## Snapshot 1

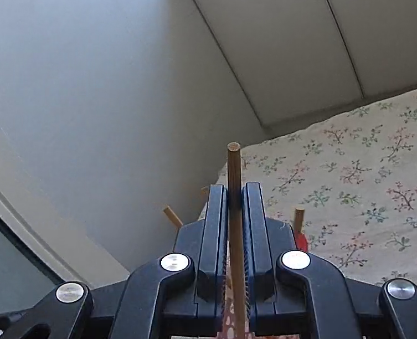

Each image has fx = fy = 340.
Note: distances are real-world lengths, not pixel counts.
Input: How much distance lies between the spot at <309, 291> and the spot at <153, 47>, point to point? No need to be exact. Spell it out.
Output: Eighty-five centimetres.
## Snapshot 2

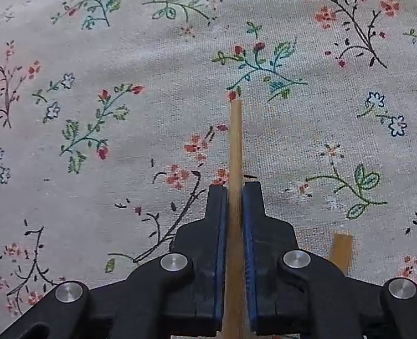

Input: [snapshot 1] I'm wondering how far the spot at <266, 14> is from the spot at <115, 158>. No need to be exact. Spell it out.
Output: Sixty-seven centimetres.
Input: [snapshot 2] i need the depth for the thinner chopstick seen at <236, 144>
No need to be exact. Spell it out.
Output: Fourteen centimetres.
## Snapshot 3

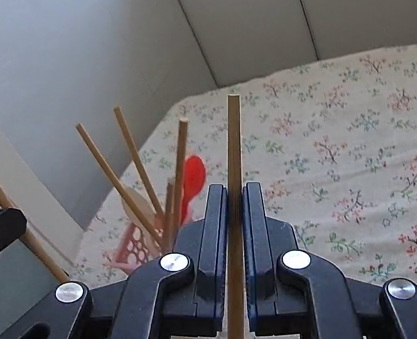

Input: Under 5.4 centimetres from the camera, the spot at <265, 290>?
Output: Nope.
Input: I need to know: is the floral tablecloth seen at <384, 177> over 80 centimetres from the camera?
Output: Nope.
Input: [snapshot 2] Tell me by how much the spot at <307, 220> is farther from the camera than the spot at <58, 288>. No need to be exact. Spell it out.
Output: Six centimetres.
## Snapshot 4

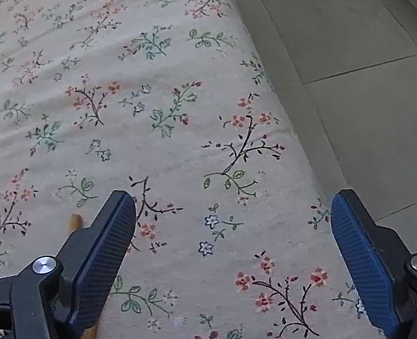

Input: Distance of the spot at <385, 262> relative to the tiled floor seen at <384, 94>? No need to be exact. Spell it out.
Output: Sixty-two centimetres.
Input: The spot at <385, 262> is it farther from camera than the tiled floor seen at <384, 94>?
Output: Nope.
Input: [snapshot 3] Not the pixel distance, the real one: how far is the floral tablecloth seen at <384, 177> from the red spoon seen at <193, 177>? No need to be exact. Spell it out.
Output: Twenty-five centimetres.
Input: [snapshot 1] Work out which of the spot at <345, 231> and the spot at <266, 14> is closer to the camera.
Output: The spot at <345, 231>.
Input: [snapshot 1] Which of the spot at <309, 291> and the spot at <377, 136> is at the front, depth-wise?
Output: The spot at <309, 291>.
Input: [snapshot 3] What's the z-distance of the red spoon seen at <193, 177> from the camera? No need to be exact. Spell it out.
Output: Thirty-four centimetres.
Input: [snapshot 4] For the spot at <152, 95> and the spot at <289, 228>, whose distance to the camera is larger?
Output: The spot at <152, 95>.
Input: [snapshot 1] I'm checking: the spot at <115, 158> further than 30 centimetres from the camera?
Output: Yep.
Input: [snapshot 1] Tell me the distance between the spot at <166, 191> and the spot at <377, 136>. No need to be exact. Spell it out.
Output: Forty-seven centimetres.
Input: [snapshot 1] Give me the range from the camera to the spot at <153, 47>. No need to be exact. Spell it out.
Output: Eighty-three centimetres.
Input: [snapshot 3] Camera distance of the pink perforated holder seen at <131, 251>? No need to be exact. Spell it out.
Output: Thirty-seven centimetres.
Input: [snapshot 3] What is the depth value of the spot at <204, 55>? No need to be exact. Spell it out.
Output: One hundred twenty-one centimetres.
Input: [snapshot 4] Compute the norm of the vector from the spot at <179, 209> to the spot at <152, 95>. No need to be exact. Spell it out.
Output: Ten centimetres.
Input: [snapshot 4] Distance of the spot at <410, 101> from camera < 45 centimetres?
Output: Nope.
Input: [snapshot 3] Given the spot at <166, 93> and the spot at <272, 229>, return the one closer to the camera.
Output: The spot at <272, 229>.
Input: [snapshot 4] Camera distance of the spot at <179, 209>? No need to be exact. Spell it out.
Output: Twenty-three centimetres.
